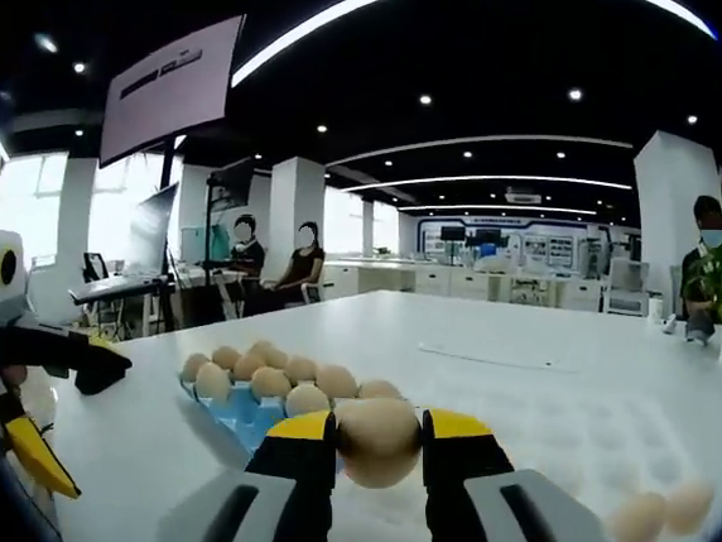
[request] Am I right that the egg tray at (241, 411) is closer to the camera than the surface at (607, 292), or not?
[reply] yes
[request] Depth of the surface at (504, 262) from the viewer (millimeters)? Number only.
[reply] 2706
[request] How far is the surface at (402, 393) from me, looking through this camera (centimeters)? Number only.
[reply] 31.0
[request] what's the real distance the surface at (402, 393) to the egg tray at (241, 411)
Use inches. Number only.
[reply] 7.7
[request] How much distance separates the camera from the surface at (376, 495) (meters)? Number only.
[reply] 0.128
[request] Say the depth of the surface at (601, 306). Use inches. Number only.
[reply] 69.2
